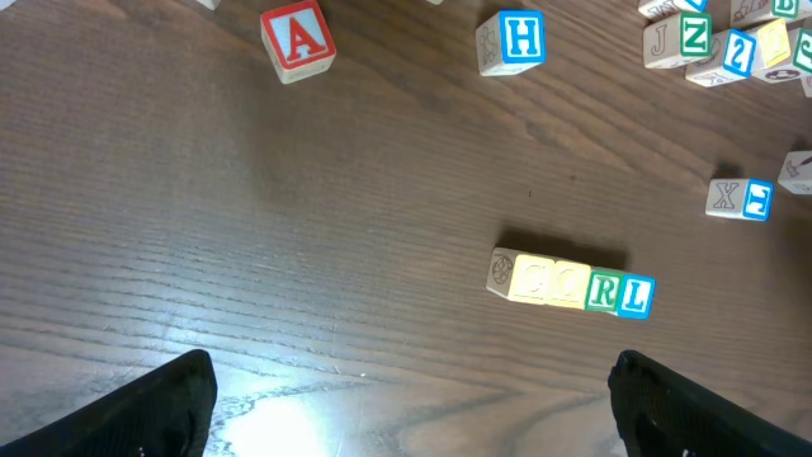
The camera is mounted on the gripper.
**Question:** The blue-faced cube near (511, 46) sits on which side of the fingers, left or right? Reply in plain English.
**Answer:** The lateral correction needed for the blue-faced cube near (511, 46) is to the right.

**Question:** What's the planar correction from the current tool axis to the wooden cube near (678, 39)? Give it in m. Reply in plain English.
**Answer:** In the gripper frame, pointing the fingers straight at the wooden cube near (678, 39) calls for a shift of 0.186m to the right and 0.066m up.

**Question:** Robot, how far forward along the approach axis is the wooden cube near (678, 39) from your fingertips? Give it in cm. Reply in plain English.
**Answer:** The wooden cube near (678, 39) lies ahead of the gripper tips, along the gripper axis, by 24.0cm.

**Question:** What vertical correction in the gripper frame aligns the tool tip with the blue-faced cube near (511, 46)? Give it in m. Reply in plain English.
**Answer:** The up/down move of the end effector in its own frame that lines it up with the blue-faced cube near (511, 46) is 0.063m up.

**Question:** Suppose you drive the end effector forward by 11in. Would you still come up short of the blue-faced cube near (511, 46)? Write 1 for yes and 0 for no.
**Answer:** 0

